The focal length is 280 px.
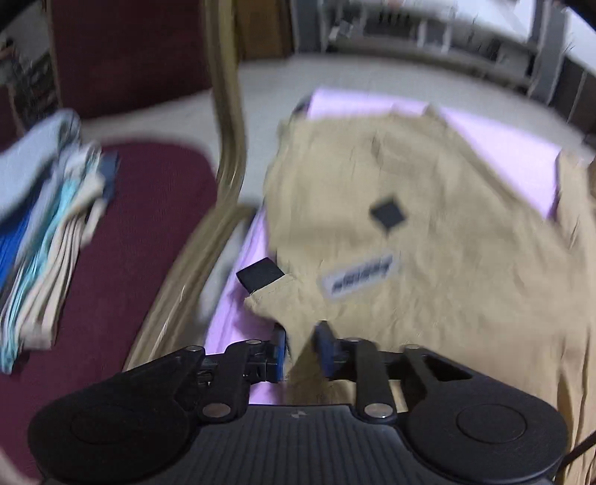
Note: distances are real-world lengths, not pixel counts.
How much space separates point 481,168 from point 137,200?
384 millimetres

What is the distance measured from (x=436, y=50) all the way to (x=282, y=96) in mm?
1171

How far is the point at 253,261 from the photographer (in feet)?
0.739

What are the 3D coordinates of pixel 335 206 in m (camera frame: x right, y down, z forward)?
(0.032, -0.051, 0.249)

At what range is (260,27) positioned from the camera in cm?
140.1

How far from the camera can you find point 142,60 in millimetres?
213

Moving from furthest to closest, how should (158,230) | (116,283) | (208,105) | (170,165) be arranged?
(208,105) → (170,165) → (158,230) → (116,283)

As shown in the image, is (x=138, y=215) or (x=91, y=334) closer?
(x=91, y=334)

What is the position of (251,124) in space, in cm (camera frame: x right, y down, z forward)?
(-22.9, -65.7, 119.1)

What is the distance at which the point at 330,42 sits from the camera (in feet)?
5.096

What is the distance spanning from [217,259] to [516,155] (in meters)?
0.450

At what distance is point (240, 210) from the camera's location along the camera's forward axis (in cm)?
27.7

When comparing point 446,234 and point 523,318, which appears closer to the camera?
point 523,318

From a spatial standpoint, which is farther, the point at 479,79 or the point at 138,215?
the point at 479,79

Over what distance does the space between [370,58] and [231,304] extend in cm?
223.3

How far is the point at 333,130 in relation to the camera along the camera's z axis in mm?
341

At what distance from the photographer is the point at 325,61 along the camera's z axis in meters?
1.704

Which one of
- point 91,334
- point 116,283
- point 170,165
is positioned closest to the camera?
point 91,334

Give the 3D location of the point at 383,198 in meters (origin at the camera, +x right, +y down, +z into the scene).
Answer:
(0.080, -0.062, 0.256)

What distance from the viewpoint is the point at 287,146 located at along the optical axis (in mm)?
325

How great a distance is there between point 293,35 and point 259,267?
7.062 ft

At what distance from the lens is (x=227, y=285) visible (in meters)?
0.214

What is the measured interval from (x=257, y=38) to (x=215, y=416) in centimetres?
218.6
